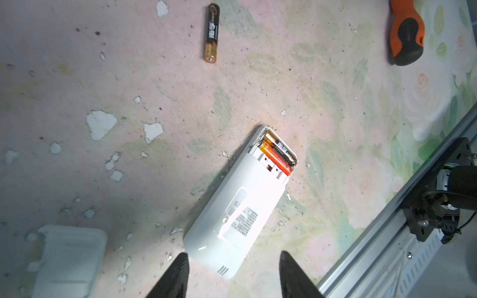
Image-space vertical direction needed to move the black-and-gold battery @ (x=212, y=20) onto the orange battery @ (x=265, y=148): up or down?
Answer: down
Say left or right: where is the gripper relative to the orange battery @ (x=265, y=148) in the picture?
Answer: left
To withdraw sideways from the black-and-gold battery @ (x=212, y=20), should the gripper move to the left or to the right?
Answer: right
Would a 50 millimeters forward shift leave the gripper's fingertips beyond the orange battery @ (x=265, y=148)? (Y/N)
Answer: N.
